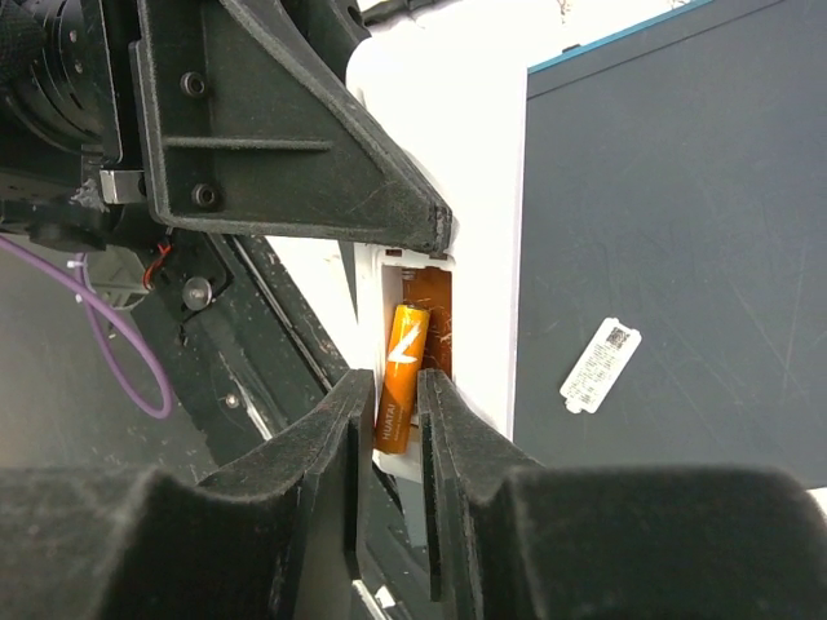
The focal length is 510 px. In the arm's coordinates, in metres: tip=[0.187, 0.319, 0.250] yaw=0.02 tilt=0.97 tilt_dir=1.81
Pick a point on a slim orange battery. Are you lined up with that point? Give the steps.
Slim orange battery: at (408, 332)
Spot straight below the gripper: (396, 379)
Gap right in the picture ≈ 0.005 m
Gap up in the picture ≈ 0.014 m
Picture right, in the arm's axes = (cos(yaw), sin(yaw)) = (cos(0.02), sin(0.02)) = (1.000, 0.020)
Picture up, in the arm's axes = (-sin(yaw), cos(yaw)) = (-0.020, 1.000)
Move = gap right · picture right + gap up · picture up = 0.005 · (1.000, 0.020) + 0.014 · (-0.020, 1.000) = (0.005, 0.014) m
Target = tip + move = (0.187, 0.319) + (0.005, 0.014) = (0.192, 0.333) m
Distance to move = √(0.005² + 0.014²) = 0.015 m
Lined up (within 0.02 m)? 0.015 < 0.02, so yes
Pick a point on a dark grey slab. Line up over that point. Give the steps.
Dark grey slab: at (676, 212)
Spot straight below the gripper: (396, 379)
Gap right in the picture ≈ 0.110 m
Gap up in the picture ≈ 0.087 m
Picture right, in the arm's axes = (cos(yaw), sin(yaw)) = (cos(0.02), sin(0.02)) = (1.000, 0.020)
Picture up, in the arm's axes = (-sin(yaw), cos(yaw)) = (-0.020, 1.000)
Move = gap right · picture right + gap up · picture up = 0.110 · (1.000, 0.020) + 0.087 · (-0.020, 1.000) = (0.108, 0.089) m
Target = tip + move = (0.187, 0.319) + (0.108, 0.089) = (0.295, 0.408) m
Distance to move = √(0.108² + 0.089²) = 0.140 m
Lined up before moving (within 0.02 m)? 0.140 ≥ 0.02, so no
